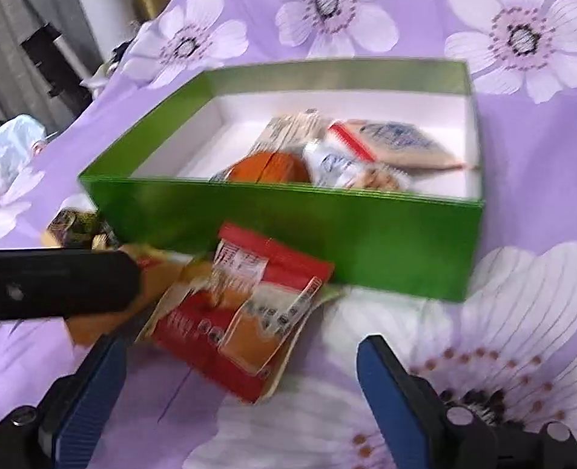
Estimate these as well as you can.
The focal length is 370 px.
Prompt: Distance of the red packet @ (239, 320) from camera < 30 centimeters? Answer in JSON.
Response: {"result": true}

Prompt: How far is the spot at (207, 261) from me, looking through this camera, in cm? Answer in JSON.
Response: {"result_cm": 22.7}

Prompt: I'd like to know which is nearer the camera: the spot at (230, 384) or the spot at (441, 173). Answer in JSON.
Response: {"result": "spot at (230, 384)"}

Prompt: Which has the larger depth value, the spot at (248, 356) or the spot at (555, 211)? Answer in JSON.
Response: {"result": "spot at (555, 211)"}

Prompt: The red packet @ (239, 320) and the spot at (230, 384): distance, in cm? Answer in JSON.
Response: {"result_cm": 3.0}

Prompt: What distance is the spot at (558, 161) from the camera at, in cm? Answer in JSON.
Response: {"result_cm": 24.9}

